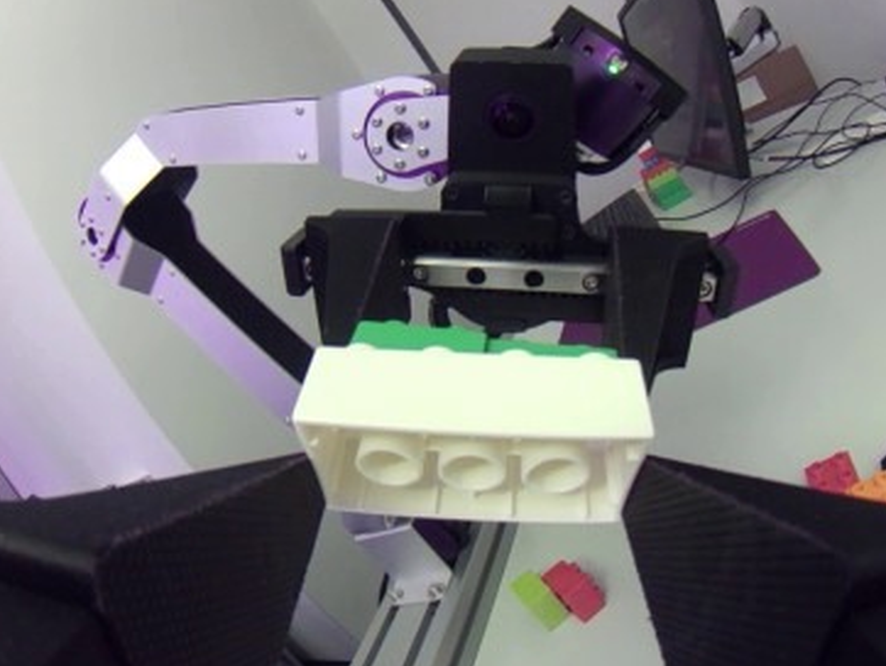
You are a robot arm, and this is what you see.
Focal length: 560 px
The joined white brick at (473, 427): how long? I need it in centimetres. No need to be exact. 7 cm
